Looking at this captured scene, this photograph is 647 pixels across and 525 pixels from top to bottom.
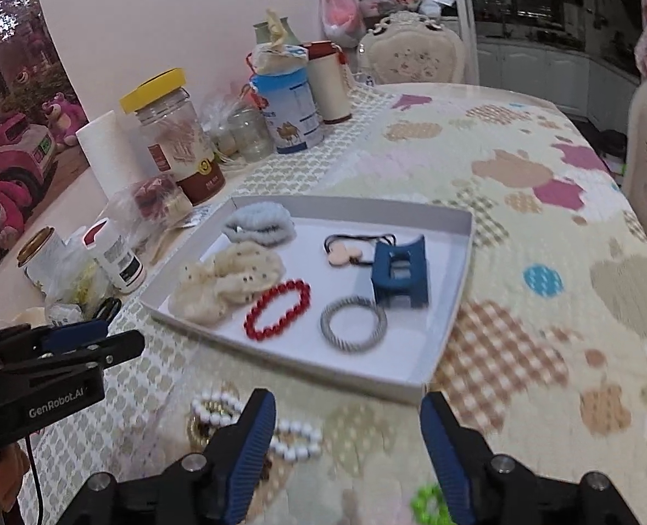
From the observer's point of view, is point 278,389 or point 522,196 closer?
point 278,389

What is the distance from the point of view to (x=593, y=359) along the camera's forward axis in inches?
7.92

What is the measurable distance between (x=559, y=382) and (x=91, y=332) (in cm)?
36.0

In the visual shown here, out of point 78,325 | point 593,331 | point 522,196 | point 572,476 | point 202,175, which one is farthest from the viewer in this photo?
point 202,175

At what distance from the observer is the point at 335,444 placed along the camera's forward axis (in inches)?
8.51

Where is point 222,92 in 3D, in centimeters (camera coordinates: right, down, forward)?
(-27.2, -46.2, 79.1)

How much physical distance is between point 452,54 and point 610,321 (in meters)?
1.463

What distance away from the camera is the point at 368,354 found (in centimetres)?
26.5

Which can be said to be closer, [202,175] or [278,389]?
[278,389]

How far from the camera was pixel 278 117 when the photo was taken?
59.4cm

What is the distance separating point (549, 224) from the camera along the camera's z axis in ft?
1.080

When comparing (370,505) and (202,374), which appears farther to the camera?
(202,374)

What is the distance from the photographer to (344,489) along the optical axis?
189 millimetres

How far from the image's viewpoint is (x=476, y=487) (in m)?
0.060

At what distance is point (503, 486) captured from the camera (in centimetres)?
5.7

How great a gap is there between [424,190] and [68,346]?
43.0 centimetres

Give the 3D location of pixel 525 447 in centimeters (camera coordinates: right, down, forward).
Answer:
(13.9, 12.3, 17.4)

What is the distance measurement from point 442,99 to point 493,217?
53.8 cm

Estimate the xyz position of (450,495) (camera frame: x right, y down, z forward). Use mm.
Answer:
(33, 61, 69)

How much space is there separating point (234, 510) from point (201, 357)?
270 millimetres

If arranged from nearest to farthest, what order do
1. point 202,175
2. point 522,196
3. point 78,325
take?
point 78,325
point 522,196
point 202,175

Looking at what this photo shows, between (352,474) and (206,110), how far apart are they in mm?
754

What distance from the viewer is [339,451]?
0.695ft
